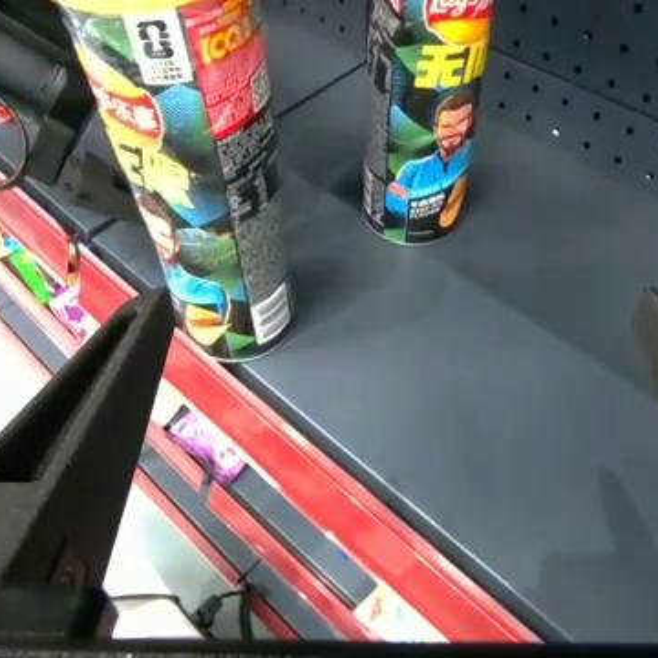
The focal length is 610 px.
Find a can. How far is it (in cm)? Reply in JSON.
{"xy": [170, 53], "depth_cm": 18.4}
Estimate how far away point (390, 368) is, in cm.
33.8
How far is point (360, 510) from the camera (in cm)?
29.6
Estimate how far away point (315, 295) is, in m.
0.37
